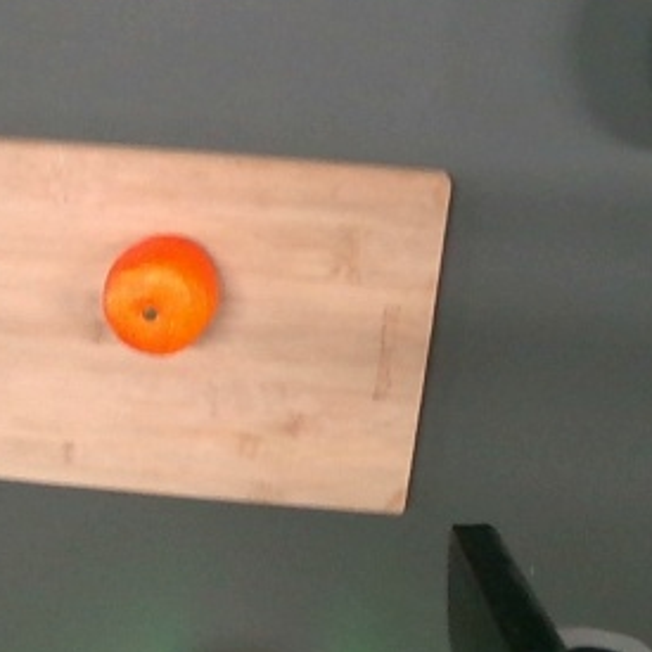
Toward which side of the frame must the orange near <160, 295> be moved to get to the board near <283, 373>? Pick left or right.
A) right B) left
A
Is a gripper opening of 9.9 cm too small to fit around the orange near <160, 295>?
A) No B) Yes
A
